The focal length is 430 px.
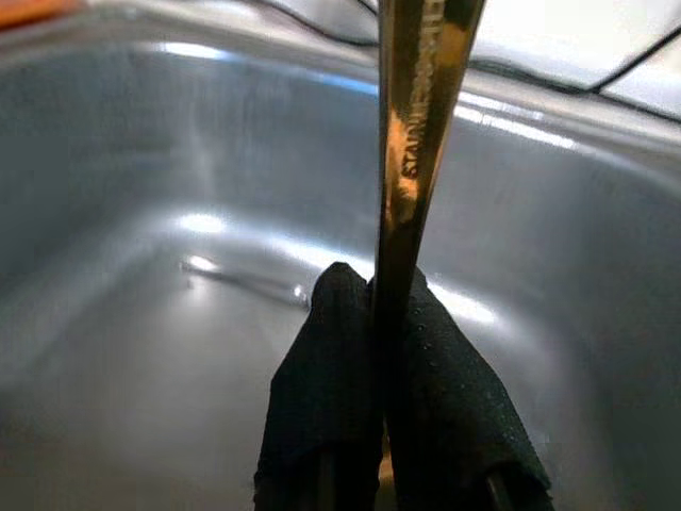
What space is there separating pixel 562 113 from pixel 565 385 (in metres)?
0.22

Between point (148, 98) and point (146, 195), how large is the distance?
0.08 metres

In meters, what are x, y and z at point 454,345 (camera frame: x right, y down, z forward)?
(0.018, 0.015, 0.067)

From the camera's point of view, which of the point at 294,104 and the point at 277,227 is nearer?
the point at 294,104

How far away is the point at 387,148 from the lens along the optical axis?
5.8cm

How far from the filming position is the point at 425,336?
2.70 inches

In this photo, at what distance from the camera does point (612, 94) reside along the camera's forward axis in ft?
1.21

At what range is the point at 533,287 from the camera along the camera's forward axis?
362 mm

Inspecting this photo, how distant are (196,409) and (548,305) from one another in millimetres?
294

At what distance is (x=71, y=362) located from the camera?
0.31 m

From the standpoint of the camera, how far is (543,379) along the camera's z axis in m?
0.35

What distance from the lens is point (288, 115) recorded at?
344mm

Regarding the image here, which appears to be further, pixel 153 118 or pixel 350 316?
pixel 153 118

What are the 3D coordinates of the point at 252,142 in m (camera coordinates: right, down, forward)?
(-0.075, -0.092, 0.361)

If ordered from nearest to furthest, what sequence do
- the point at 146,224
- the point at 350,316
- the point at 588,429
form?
the point at 350,316
the point at 588,429
the point at 146,224

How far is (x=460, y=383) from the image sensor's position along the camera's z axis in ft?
0.20

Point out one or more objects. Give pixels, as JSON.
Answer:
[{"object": "gold spoon", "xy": [410, 138]}]

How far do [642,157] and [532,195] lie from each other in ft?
0.25
